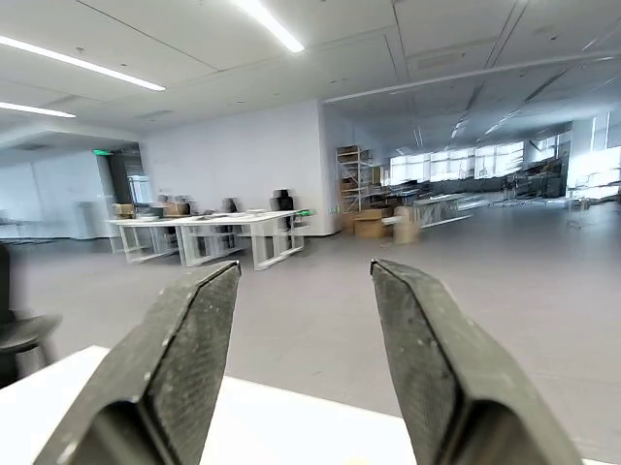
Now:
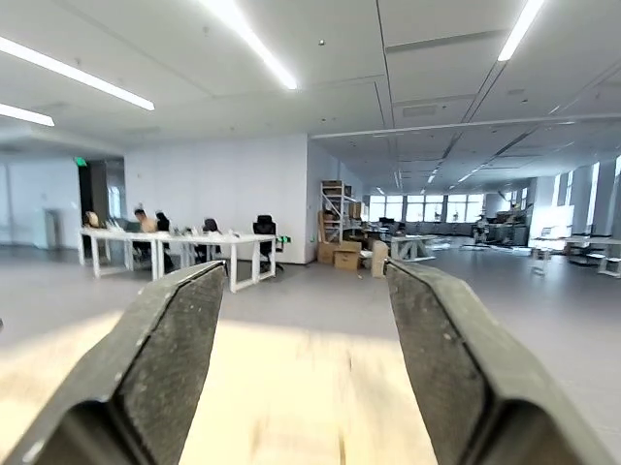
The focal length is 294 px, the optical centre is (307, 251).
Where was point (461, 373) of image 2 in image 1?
on the gripper
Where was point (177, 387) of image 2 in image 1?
on the gripper
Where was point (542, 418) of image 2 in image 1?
on the gripper
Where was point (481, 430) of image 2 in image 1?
on the gripper
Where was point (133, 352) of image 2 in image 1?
on the gripper
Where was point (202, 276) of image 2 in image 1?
on the gripper
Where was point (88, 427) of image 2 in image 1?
on the gripper
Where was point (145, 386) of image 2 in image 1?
on the gripper
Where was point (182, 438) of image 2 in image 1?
on the gripper
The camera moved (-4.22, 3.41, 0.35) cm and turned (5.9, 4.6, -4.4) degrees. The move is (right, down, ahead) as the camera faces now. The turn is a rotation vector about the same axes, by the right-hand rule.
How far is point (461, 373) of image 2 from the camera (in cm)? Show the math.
In image 1: it moves with the camera, so can't triangulate
Estimated depth ≈ 5.8 cm
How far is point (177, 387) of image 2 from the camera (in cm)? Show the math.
In image 1: it moves with the camera, so can't triangulate
Estimated depth ≈ 6.7 cm
